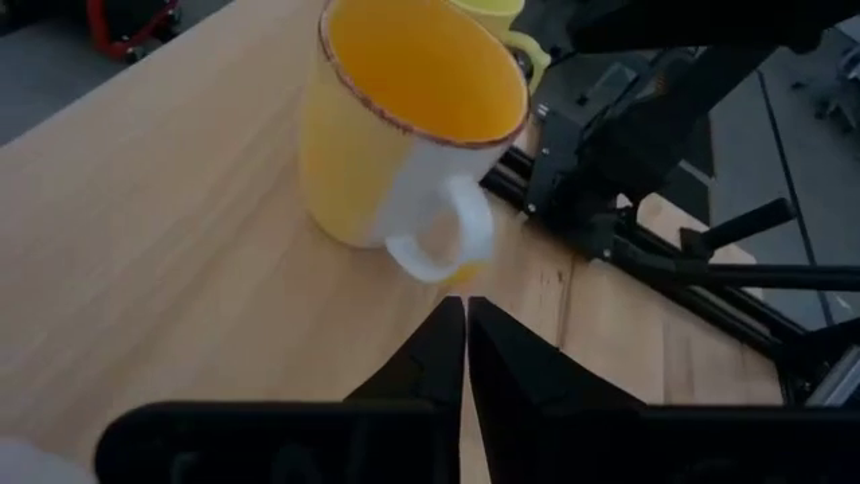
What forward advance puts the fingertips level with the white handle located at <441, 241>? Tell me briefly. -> Roughly 14.0 centimetres.
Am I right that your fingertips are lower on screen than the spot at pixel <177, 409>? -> No.
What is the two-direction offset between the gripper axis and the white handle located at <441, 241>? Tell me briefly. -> You'd move 0.6 centimetres left and 2.7 centimetres down.
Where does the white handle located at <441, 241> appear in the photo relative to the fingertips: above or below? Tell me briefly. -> In the photo, the white handle located at <441, 241> is above the fingertips.
